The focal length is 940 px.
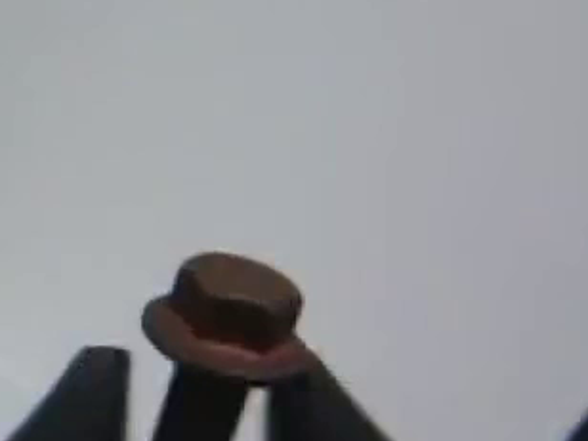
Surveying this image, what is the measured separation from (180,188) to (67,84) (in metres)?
0.129

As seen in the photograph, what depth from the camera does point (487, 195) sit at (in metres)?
0.650

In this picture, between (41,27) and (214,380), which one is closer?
(214,380)

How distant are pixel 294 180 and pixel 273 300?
58.9 cm

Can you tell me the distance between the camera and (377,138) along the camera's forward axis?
66.9cm

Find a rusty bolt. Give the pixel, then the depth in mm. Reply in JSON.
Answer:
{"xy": [224, 312], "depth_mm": 102}

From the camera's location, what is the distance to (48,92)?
0.746 meters

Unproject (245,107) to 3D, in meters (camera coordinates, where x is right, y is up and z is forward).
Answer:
(-0.036, 0.084, 0.697)

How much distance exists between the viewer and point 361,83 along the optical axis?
26.32 inches

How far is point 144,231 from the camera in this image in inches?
28.66

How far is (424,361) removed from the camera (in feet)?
2.206

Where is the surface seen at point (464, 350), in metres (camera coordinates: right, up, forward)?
(0.114, -0.087, 0.664)

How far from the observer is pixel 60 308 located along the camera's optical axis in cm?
75.2

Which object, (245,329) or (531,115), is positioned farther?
(531,115)

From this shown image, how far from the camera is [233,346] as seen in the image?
10.4 centimetres

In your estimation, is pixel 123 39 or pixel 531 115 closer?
pixel 531 115

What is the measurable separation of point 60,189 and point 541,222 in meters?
0.365
